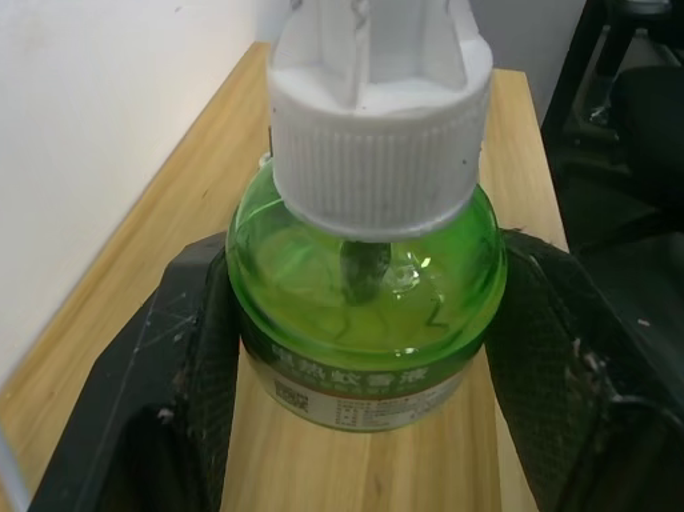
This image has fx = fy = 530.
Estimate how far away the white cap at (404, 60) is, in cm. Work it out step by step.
True size ~ 2.5 cm
Edges: (271, 60), (491, 60)
Size in pixels = 491 - 271 = 220 px
Distance from the camera = focal length * true size / size in pixels = 530 * 2.5 / 220 = 6.0 cm
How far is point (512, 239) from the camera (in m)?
0.08
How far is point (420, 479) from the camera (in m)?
0.25
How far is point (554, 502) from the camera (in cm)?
6.6
